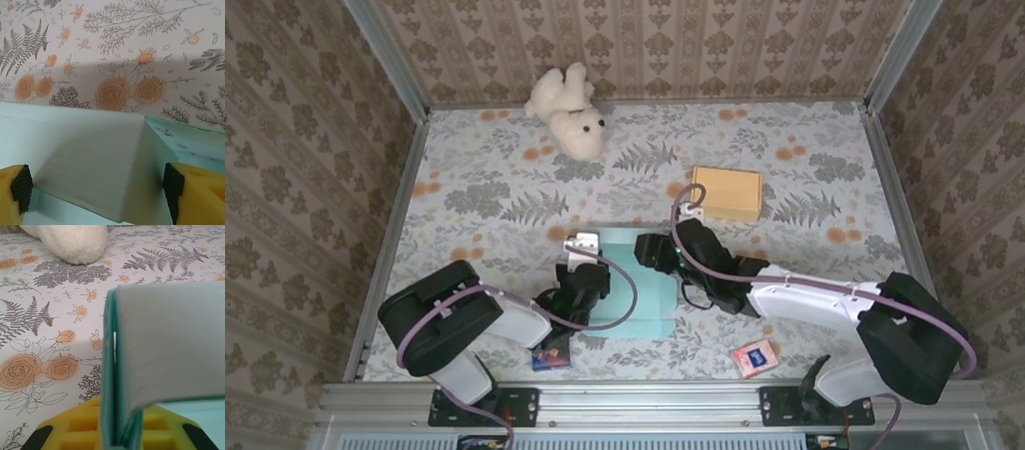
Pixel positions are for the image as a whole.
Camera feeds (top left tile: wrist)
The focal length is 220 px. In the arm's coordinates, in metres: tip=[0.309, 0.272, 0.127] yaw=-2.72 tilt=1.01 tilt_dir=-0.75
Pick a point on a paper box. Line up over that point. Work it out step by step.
Paper box: at (82, 164)
Going straight down, the gripper lands at: (98, 173)
Offset right in the image ~ 0.000 m
Offset up in the image ~ 0.003 m
Image right, in the arm's axes = (cos(yaw), sin(yaw)) = (cos(-2.72), sin(-2.72)) = (-0.912, -0.409)
Image up, in the arm's axes = (-sin(yaw), cos(yaw)) = (0.409, -0.912)
Move = offset right * image right + offset up * image up = 0.000 * (-0.912, -0.409) + 0.003 * (0.409, -0.912) = (0.001, -0.003) m
Target = tip + move = (0.309, 0.272) + (0.001, -0.003) = (0.310, 0.269) m
Distance to move = sqrt(0.001**2 + (-0.003)**2) = 0.003 m
Lined up before moving (within 0.02 m)? 0.003 < 0.02, so yes
